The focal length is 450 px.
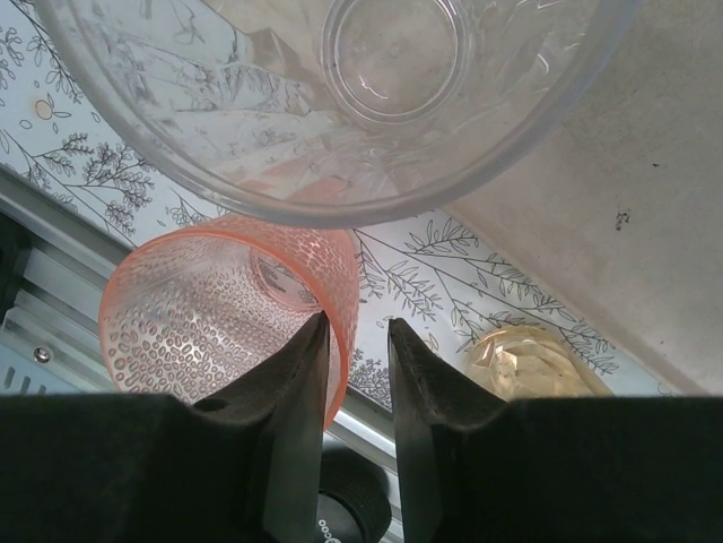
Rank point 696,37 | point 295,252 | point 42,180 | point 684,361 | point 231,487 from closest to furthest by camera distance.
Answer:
1. point 231,487
2. point 295,252
3. point 696,37
4. point 684,361
5. point 42,180

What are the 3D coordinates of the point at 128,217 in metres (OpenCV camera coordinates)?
(-0.123, -0.027, 0.230)

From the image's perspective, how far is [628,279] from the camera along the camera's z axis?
0.198 meters

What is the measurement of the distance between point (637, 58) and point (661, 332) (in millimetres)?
120

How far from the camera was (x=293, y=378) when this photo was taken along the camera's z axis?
91 millimetres

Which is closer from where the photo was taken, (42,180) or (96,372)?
(42,180)

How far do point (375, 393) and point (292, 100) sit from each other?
0.154 meters

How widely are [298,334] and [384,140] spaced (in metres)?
0.107

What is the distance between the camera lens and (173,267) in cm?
15.1

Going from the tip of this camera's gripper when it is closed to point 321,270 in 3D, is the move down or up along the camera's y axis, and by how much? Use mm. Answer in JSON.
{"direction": "up", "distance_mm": 19}

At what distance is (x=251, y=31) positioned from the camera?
0.621 feet

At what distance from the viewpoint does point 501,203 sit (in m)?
0.196

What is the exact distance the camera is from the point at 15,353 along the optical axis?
27.1cm

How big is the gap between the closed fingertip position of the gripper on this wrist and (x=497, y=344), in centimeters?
8.0

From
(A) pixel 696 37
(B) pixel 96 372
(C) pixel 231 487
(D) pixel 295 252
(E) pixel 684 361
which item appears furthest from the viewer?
(B) pixel 96 372

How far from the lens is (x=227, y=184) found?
0.068 m

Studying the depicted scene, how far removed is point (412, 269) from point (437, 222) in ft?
0.086

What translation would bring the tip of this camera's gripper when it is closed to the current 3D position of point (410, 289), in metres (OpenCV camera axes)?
(0.025, -0.010, 0.069)

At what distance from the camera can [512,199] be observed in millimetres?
195

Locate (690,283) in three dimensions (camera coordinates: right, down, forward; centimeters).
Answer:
(14.5, 0.6, 19.5)

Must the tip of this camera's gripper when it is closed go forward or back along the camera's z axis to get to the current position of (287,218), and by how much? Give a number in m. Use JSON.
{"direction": "back", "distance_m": 0.083}

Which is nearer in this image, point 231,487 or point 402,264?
point 231,487

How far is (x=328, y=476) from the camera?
0.242 metres

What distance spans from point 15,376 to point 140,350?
0.668 feet

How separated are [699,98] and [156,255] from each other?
0.208 meters

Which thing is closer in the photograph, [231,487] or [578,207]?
[231,487]

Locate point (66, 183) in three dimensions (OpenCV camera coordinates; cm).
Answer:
(-15.5, -4.5, 22.9)
